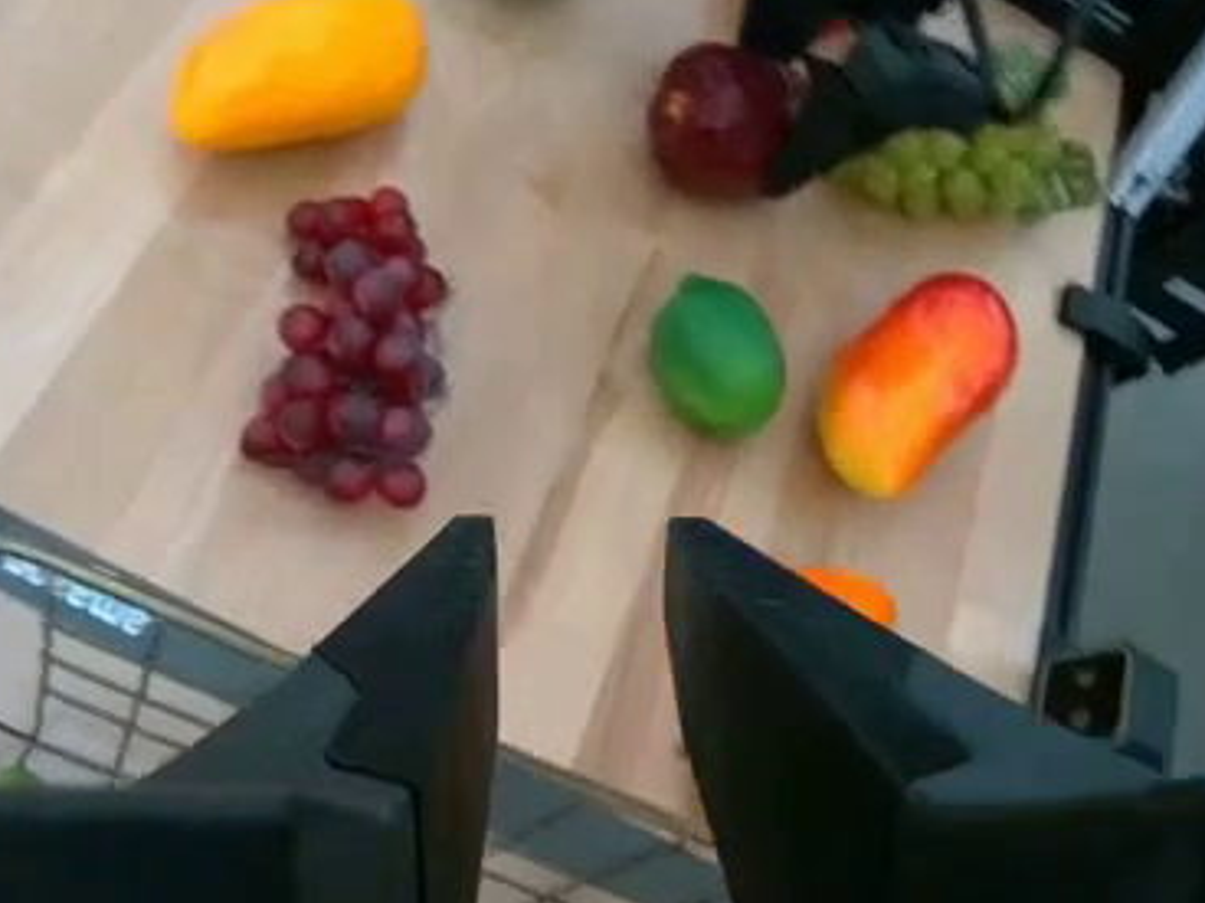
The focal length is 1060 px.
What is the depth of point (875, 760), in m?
0.062
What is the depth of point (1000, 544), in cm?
48.4
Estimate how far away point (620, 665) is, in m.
0.407
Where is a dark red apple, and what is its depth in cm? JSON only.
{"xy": [725, 89], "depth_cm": 46.5}
